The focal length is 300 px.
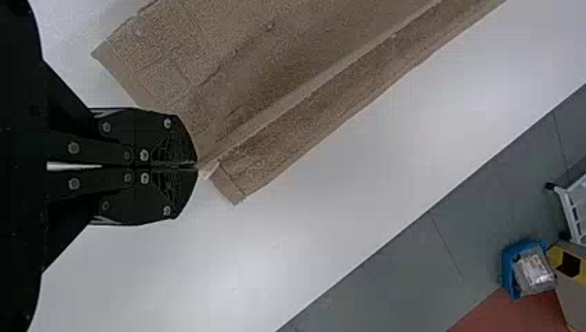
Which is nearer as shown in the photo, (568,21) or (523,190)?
(568,21)

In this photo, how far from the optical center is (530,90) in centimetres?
34.9

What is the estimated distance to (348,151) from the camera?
312 millimetres

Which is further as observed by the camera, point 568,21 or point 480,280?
point 480,280

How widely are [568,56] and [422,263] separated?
137.0 centimetres

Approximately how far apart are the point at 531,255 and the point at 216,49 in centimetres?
196.4

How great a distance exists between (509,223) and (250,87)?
184.4 centimetres

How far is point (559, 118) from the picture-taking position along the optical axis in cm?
150.0

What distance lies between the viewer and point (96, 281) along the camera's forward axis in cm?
27.8

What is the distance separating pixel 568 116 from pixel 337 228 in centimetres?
181.0

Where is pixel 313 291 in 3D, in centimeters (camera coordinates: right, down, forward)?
(1.8, 14.6, 34.6)

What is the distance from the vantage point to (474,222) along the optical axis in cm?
154.2

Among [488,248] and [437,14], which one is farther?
[488,248]

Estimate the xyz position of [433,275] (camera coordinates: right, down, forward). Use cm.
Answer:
(71.6, 58.7, 157.3)

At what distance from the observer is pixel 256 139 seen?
0.912 ft

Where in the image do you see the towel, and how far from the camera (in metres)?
(275, 76), 0.267 metres

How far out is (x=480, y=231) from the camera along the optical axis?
1574mm

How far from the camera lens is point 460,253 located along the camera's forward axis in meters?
1.583
